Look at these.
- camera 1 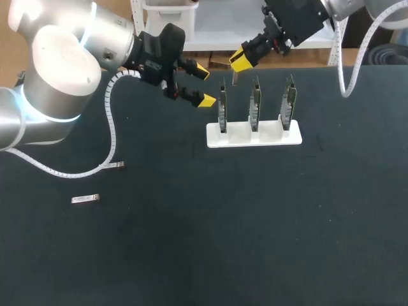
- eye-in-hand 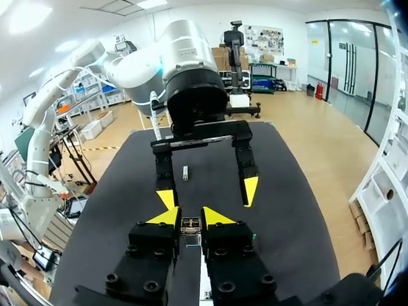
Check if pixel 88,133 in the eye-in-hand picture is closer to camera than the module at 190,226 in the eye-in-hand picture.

No.

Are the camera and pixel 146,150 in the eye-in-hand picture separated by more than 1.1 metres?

No.

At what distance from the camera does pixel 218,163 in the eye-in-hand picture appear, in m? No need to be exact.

Around 0.5 metres.

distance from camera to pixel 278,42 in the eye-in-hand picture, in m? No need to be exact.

Somewhere near 2.9 metres.

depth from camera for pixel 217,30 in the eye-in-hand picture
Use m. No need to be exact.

That's 2.7 metres.

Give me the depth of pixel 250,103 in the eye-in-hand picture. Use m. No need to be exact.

2.6 metres, roughly.

